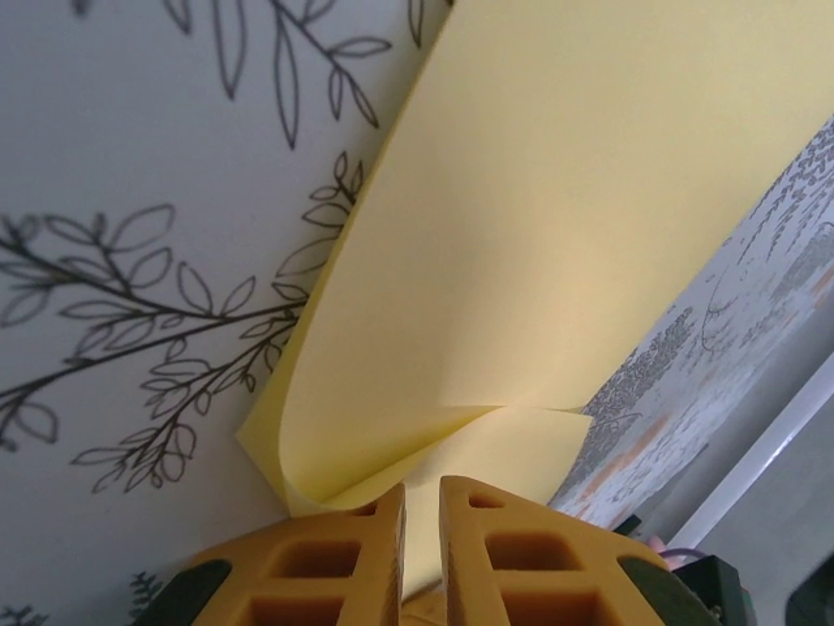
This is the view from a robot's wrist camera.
Could you work out how far sideways the hand needs to shift to line up with the paper at (x=580, y=146)?
Right: 2 centimeters

wrist cam: the paper at (x=580, y=146) above or below the jaws' center line, how far
Up: 6 centimeters

Depth reading at the paper at (x=580, y=146)?
Roughly 7 centimeters

